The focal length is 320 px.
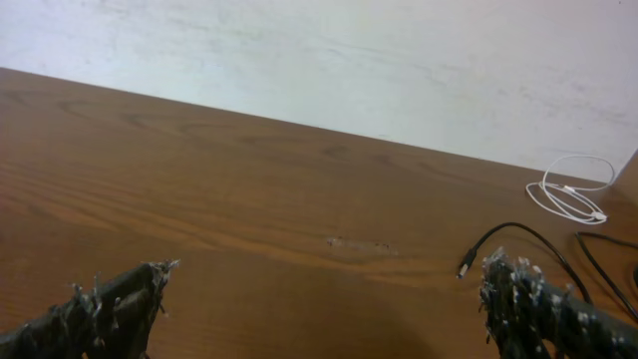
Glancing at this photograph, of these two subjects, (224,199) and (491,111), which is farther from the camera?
(491,111)

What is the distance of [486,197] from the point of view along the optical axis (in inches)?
19.56

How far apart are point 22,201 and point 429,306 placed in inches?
16.72

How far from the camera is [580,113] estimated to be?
1.851 feet

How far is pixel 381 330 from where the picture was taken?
27.5cm

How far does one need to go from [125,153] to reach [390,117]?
17.15 inches

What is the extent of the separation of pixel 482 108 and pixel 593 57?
6.93 inches

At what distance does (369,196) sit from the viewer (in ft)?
1.462

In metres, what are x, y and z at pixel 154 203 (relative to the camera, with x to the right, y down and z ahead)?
(-0.183, 0.029, 0.363)

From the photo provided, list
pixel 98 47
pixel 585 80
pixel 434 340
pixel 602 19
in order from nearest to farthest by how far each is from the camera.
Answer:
pixel 434 340 → pixel 602 19 → pixel 585 80 → pixel 98 47

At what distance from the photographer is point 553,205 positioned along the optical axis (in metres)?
0.511

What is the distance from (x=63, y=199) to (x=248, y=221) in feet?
0.652

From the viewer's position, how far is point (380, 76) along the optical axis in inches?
22.17

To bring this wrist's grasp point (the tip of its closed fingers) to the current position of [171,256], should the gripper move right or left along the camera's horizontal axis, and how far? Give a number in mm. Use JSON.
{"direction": "left", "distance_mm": 136}

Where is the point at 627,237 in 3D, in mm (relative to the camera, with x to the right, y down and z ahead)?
(452, 87, 466)

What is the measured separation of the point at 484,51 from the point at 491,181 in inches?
8.53

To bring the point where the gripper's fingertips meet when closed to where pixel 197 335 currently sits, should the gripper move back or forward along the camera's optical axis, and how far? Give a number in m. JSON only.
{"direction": "forward", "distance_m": 0.151}

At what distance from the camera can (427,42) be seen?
1.737ft

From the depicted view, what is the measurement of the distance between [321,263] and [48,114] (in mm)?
489

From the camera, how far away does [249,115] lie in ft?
2.026

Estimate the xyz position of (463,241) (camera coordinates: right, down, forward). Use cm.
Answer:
(18.0, 7.8, 39.5)

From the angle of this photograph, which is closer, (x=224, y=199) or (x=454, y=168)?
(x=224, y=199)

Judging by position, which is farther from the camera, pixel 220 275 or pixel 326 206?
pixel 326 206

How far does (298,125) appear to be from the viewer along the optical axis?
61.3cm

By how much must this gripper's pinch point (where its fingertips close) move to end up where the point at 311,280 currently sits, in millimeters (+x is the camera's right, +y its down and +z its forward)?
(-4, 63, 214)

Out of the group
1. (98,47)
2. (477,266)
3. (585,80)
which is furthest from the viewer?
(98,47)

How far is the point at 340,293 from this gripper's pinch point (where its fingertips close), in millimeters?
219
